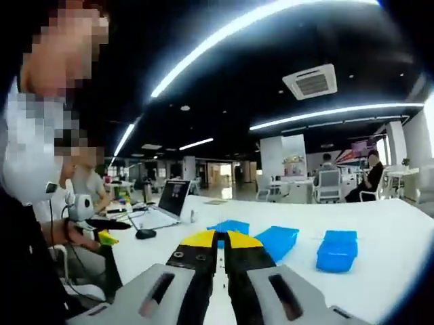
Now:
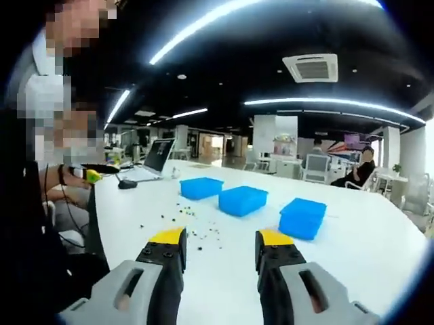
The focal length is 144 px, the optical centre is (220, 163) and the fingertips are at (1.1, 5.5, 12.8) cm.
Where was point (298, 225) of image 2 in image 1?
[335, 263]
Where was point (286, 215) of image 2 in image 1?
[323, 255]
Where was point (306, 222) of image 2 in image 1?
[342, 257]
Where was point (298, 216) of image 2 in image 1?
[334, 253]
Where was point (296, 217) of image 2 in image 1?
[332, 254]
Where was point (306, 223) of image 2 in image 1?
[343, 259]
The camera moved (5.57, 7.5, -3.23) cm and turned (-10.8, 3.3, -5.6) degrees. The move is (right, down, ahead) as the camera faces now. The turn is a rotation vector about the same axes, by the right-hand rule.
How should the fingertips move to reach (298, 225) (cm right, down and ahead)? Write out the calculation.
In image 1: (335, 263)
Lens distortion: too large to triangulate
Depth ~ 29.5 cm
Right of the camera ~ 19.4 cm
Down from the camera ~ 15.6 cm
Offset = (right, down, depth) - fingertips = (19.4, 15.6, 29.5) - (1.1, 5.5, 12.8) = (18.3, 10.1, 16.7) cm
Between the fingers? no
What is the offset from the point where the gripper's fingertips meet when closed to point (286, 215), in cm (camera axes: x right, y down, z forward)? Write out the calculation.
In image 1: (323, 255)
Lens distortion: too large to triangulate
Depth ~ 32.3 cm
Right of the camera ~ 17.0 cm
Down from the camera ~ 13.4 cm
Offset = (right, down, depth) - fingertips = (17.0, 13.4, 32.3) - (1.1, 5.5, 12.8) = (15.9, 7.9, 19.5) cm
Between the fingers? no
